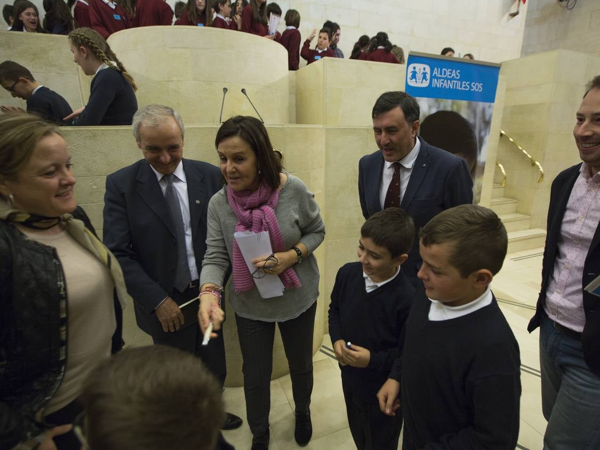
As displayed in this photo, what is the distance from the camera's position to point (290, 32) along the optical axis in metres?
5.37

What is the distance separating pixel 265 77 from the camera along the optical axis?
13.2ft

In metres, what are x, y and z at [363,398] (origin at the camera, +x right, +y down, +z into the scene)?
(0.29, 0.77, 1.40)

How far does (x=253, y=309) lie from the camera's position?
5.49 feet

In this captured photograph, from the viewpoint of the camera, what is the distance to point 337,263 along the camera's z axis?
3.09m

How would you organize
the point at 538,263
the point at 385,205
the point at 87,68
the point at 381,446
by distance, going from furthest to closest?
the point at 538,263 > the point at 87,68 > the point at 385,205 > the point at 381,446

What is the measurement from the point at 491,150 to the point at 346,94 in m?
2.65

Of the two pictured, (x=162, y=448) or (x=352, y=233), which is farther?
(x=352, y=233)

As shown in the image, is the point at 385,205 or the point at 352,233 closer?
the point at 385,205

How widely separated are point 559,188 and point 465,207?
0.78 metres

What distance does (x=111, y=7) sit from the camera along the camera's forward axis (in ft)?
13.3

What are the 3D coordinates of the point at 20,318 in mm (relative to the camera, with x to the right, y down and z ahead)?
(-824, 276, 962)

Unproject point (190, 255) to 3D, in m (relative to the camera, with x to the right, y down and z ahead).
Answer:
(-0.58, 0.17, 1.72)

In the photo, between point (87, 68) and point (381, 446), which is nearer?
point (381, 446)

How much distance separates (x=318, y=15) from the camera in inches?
283

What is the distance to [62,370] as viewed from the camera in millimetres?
1062

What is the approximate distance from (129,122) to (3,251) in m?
1.69

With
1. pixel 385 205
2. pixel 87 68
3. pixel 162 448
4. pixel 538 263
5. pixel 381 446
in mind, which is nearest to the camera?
pixel 162 448

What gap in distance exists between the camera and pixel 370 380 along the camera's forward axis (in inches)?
54.9

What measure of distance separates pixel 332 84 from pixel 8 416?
4.02m

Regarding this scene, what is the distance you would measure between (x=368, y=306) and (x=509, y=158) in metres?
6.97

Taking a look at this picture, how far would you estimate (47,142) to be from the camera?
1.03 meters

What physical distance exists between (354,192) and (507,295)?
2.69 meters
